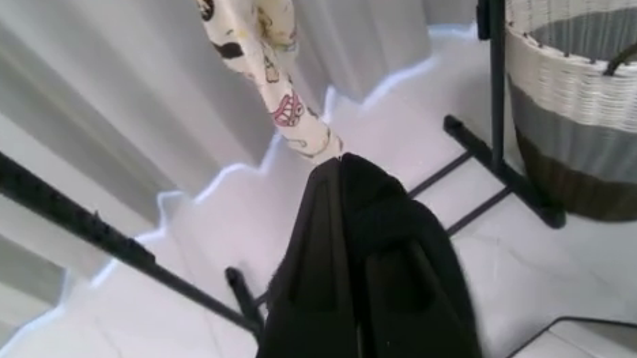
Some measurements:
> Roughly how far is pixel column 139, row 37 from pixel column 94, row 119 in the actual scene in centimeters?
Roughly 25.0 cm.
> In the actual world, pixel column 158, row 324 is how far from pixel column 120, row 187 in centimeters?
Roughly 38.6 cm.
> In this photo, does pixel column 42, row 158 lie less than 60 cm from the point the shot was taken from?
No.
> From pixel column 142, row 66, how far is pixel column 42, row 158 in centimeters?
Roughly 32.6 cm.
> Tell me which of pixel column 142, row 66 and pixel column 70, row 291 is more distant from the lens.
Pixel column 70, row 291.
